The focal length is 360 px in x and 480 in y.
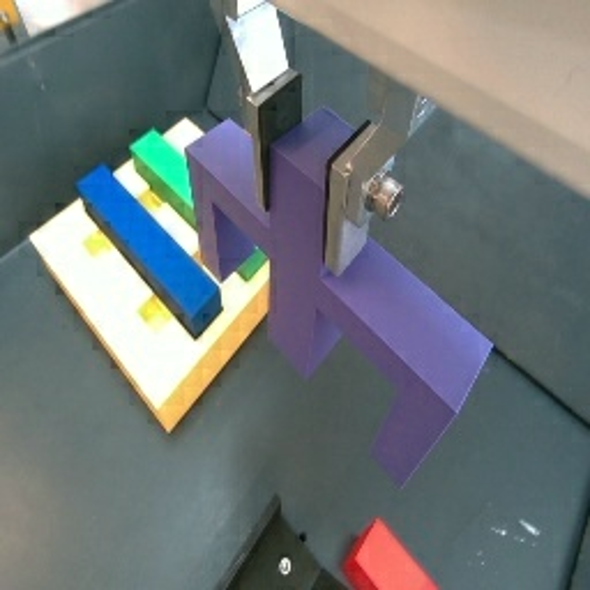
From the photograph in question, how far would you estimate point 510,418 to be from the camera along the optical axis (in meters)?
0.395

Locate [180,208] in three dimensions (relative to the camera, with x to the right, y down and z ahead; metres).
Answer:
(-0.125, -0.075, 0.418)

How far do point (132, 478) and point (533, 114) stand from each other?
379 mm

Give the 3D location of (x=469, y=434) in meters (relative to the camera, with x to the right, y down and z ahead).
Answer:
(0.195, 0.113, 0.385)

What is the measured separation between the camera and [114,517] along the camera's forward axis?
33.1 centimetres

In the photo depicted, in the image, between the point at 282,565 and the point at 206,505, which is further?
the point at 206,505

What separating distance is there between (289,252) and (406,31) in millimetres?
95

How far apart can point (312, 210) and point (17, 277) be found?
46.1cm

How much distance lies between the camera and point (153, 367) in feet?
1.117

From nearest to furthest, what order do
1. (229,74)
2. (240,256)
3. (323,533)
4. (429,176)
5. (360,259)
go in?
(360,259), (240,256), (323,533), (429,176), (229,74)

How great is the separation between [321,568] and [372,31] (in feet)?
1.077

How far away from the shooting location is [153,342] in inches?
13.85

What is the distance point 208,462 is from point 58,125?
1.212 feet

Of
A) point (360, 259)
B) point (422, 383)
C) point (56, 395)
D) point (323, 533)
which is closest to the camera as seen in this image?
point (422, 383)

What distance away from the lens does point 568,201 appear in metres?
0.380

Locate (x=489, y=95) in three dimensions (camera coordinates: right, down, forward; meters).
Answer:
(0.037, -0.027, 0.066)

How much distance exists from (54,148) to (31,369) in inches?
8.45

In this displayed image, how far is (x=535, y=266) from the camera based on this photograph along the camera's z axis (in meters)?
0.399

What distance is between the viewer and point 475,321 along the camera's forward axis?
436 mm

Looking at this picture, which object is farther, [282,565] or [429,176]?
[429,176]

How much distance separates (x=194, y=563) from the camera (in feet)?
1.046

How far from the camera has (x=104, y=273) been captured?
1.263 feet
